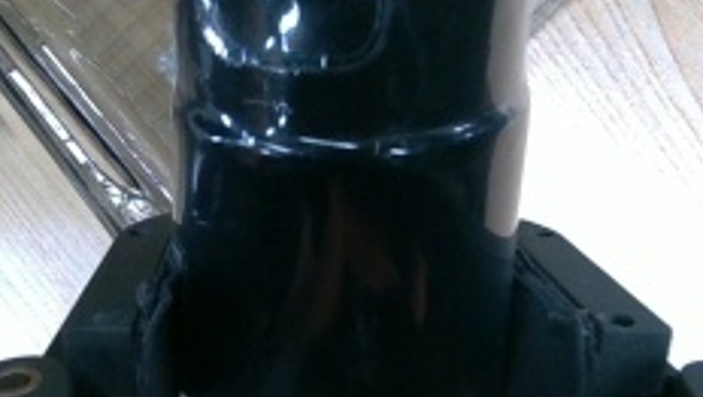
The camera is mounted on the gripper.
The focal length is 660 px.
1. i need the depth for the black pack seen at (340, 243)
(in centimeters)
7 centimeters.
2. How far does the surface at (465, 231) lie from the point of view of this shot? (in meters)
0.07 meters.
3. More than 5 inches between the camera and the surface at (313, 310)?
No.
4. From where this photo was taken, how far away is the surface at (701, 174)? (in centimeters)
21 centimeters.
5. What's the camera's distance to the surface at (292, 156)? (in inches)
3 inches.
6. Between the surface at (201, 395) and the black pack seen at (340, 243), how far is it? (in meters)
0.03 meters.
